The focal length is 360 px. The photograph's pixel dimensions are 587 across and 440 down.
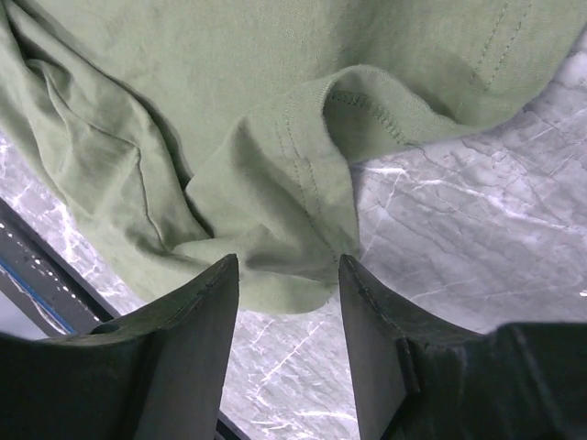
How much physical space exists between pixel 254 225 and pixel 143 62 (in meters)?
0.099

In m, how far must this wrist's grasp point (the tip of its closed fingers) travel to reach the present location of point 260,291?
0.039

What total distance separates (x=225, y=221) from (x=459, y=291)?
118mm

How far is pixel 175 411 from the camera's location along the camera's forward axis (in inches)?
2.98

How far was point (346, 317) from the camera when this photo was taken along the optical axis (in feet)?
0.407

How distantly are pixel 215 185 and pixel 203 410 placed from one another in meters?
0.103

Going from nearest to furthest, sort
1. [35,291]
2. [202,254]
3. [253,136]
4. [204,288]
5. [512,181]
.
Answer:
[204,288], [512,181], [253,136], [202,254], [35,291]

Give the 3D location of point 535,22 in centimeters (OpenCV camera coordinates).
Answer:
(7.2, -6.0, 10.9)

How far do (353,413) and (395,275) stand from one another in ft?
0.377

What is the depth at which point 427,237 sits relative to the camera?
155 mm

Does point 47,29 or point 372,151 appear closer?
point 372,151

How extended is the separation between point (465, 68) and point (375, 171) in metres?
0.051

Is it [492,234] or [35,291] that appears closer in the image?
[492,234]

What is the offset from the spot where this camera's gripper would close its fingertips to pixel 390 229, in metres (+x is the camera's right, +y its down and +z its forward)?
(0.045, -0.013, 0.012)

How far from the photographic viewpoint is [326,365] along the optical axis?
22.0cm

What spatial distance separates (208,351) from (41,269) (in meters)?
0.336

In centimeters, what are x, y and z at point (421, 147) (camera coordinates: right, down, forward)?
(4.7, -2.8, 14.1)

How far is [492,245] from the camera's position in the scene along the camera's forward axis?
0.144 meters

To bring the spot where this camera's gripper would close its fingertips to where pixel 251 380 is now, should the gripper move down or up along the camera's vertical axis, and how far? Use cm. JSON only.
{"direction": "down", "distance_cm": 10.2}

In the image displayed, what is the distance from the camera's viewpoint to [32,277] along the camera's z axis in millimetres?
363

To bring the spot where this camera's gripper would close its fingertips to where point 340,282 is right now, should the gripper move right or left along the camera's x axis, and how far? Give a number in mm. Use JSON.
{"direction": "right", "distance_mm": 21}

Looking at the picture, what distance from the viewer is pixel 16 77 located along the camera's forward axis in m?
0.203

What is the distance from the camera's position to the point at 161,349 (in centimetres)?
6.8

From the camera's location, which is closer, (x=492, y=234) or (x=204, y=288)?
(x=204, y=288)

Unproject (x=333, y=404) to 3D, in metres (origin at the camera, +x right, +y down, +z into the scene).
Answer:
(0.021, 0.122, 0.234)

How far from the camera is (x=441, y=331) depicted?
0.236 feet

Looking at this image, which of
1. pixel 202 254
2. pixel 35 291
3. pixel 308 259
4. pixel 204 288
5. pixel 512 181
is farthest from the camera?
pixel 35 291
